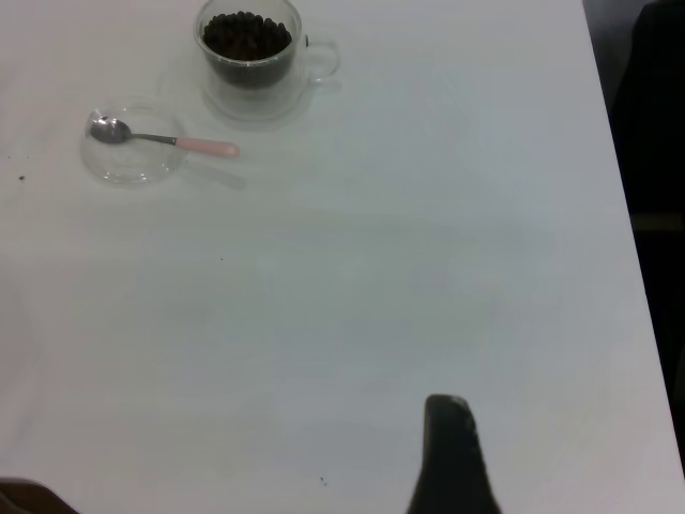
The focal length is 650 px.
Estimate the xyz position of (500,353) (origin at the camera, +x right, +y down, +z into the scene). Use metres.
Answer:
(0.123, 0.069, 0.491)

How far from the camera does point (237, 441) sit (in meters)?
0.450

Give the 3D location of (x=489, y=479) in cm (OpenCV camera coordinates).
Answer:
(10.4, 14.8, 44.8)

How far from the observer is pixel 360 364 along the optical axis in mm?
481

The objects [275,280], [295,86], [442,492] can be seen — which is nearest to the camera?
[442,492]

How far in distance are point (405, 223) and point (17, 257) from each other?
305mm

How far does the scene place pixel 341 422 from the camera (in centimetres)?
46.0

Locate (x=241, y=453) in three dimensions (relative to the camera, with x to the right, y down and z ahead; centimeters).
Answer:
(-6.5, 13.0, 44.6)

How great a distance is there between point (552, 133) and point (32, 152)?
0.452 m

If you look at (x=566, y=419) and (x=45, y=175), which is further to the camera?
(x=45, y=175)

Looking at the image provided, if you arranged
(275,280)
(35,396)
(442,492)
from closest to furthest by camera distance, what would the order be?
1. (442,492)
2. (35,396)
3. (275,280)

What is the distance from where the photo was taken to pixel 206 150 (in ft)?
1.841

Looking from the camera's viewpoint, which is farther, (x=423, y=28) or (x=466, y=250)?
(x=423, y=28)

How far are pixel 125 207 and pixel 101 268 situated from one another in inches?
2.24

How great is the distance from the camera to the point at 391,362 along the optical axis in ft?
1.582

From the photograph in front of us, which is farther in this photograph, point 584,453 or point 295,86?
point 295,86

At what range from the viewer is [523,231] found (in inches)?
21.33

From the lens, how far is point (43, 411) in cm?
45.2

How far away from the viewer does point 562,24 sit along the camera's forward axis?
658 millimetres

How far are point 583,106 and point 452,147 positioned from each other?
0.137 m

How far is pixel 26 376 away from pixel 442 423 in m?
0.428

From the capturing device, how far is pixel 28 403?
0.454 meters

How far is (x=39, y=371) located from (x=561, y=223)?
42.1cm
